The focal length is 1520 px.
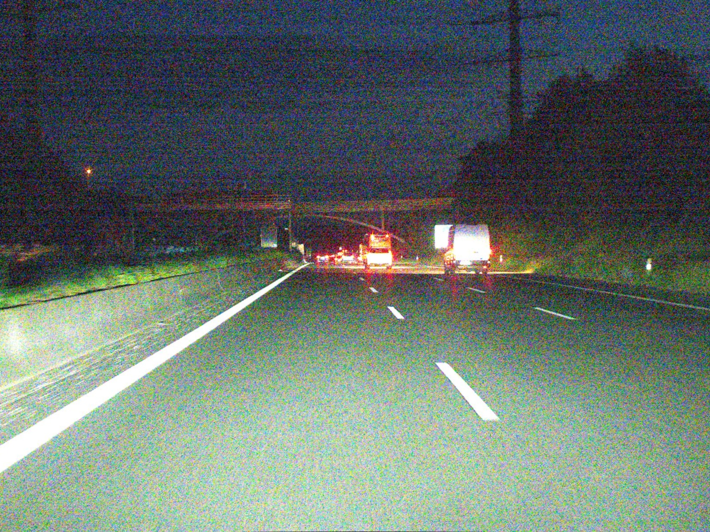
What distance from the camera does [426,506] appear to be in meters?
9.07

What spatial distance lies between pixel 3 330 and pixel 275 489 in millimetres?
7062

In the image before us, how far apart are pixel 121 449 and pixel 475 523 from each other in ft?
13.1

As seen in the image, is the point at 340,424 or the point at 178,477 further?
the point at 340,424

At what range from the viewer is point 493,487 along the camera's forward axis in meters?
9.79

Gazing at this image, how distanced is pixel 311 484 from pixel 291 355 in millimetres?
11210

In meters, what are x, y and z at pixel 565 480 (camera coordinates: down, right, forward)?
(1.42, 1.39, 10.09)

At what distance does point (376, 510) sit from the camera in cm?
893

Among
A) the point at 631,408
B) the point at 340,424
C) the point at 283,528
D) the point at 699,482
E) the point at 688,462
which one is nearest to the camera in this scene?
the point at 283,528

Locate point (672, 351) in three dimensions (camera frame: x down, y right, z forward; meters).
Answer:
(1.24, 4.66, 22.31)

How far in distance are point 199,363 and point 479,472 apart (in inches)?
391

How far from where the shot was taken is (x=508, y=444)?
465 inches

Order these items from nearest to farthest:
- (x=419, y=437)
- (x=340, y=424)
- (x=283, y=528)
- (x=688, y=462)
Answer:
(x=283, y=528)
(x=688, y=462)
(x=419, y=437)
(x=340, y=424)

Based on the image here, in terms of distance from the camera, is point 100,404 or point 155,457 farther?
point 100,404

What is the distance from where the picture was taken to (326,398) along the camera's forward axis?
15415mm

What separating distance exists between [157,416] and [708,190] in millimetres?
60117

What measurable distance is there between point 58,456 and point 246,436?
1.79 m

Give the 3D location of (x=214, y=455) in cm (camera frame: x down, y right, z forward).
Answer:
(140, -104, 1132)

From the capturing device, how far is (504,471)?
407 inches

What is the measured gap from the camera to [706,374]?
18315 millimetres

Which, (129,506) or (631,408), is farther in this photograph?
(631,408)

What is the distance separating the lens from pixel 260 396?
50.7 ft

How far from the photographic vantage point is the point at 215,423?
43.5 ft
